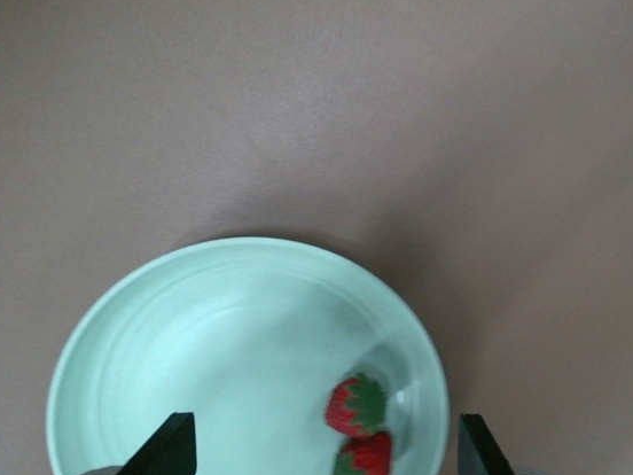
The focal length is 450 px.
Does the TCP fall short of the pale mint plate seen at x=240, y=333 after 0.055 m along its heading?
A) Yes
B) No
A
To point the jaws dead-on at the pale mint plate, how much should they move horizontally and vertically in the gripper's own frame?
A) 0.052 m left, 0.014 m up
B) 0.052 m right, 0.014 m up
A
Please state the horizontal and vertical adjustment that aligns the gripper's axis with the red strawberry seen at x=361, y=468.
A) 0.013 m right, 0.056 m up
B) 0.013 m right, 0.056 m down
B
